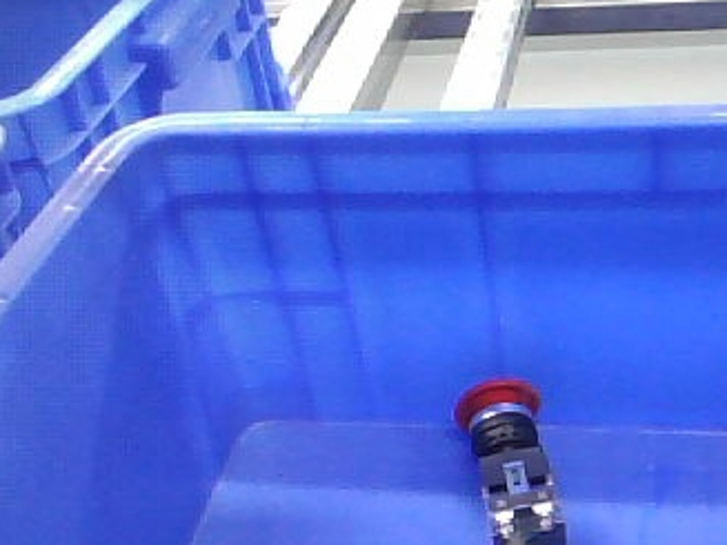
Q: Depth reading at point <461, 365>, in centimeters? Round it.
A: 49 centimeters.
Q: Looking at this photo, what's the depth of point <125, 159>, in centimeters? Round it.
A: 44 centimeters.
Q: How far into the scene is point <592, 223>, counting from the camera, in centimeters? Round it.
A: 43 centimeters.
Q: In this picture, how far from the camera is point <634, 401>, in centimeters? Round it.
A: 48 centimeters.
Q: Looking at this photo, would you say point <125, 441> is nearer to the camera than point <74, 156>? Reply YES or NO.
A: YES.
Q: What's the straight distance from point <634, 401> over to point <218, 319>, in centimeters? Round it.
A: 19 centimeters.
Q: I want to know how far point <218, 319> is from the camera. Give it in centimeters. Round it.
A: 49 centimeters.
